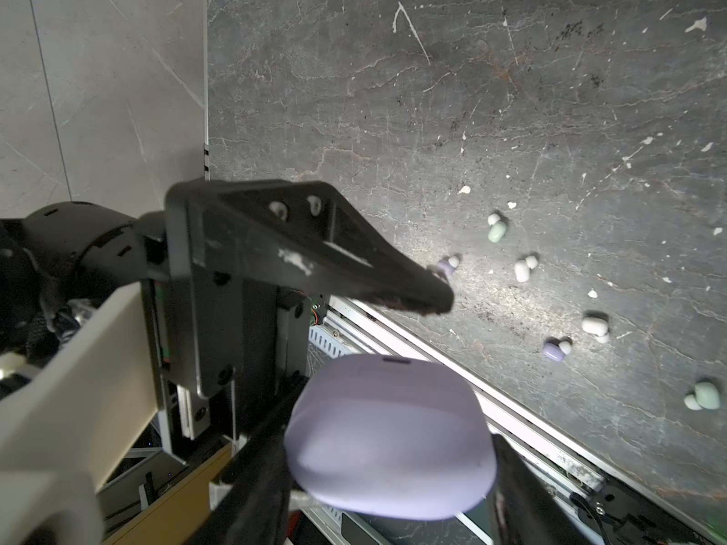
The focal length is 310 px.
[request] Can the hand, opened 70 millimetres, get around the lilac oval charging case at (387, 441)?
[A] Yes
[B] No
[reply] [A]
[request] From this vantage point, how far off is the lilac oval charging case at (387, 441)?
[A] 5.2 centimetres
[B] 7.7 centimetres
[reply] [B]
